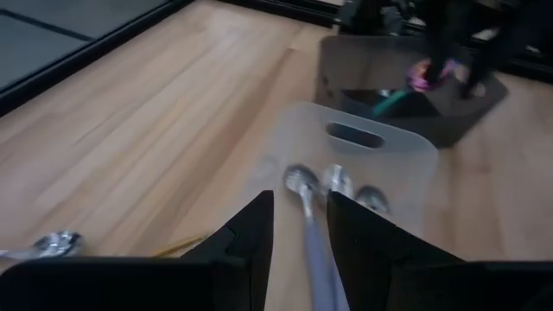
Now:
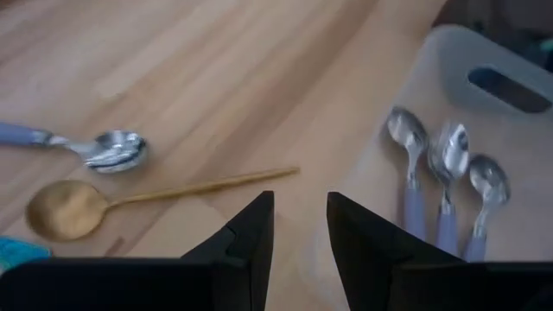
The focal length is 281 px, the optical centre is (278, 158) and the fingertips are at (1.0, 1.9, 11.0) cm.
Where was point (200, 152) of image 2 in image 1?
[130, 235]
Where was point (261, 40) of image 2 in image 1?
[182, 134]
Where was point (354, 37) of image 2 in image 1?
[255, 118]
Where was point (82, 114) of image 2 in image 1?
[23, 226]
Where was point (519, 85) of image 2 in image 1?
[357, 130]
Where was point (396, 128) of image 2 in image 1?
[292, 182]
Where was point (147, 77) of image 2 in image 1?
[85, 182]
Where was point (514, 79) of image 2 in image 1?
[352, 127]
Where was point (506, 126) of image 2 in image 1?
[368, 161]
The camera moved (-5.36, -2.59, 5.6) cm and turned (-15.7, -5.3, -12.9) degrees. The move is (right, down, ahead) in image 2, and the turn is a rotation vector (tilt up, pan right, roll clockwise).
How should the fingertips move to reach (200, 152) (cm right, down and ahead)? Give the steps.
Same point in image 1: (130, 235)
Lens distortion: small
Without the rotation = (130, 235) rotated by (15.7, 5.3, 12.9) degrees = (160, 126)
Parallax in x = 160 − 200 = -40 px
Pixels from centre = 160 − 278 = -118 px
Depth = (focal length × move right − pixels from centre × move ahead) ÷ parallax = (281 × (-5.36) − (-118) × 5.6) ÷ (-40) = (-1506.16 − (-660.8)) ÷ (-40) = -845.36 ÷ (-40) = 21.1 cm
Right of the camera = (x − centre x) × depth ÷ focal length = (200 − 278) × 21.1 ÷ 281 = -5.9 cm
Down from the camera = (y − centre y) × depth ÷ focal length = (152 − 158) × 21.1 ÷ 281 = -0.5 cm
From the fingertips = (right, down, depth) − fingertips = (-5.9, -0.5, 21.1) − (1.0, 1.9, 11.0) = (-6.9, -2.4, 10.1) cm
If I closed now, would that point be between the fingertips? no
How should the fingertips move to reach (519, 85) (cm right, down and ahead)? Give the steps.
Same point in image 1: (357, 130)
Lens distortion: small
Without the rotation = (357, 130) rotated by (15.7, 5.3, 12.9) degrees = (405, 70)
Parallax in x = 405 − 519 = -114 px
Pixels from centre = 405 − 278 = 127 px
Depth = (focal length × move right − pixels from centre × move ahead) ÷ parallax = (281 × (-5.36) − 127 × 5.6) ÷ (-114) = (-1506.16 − 711.2) ÷ (-114) = -2217.36 ÷ (-114) = 19.5 cm
Right of the camera ≈ 17.0 cm
Down from the camera ≈ -5.2 cm
From the fingertips = (right, down, depth) − fingertips = (17.0, -5.2, 19.5) − (1.0, 1.9, 11.0) = (16.0, -7.1, 8.5) cm
If I closed now, would that point be between the fingertips? no
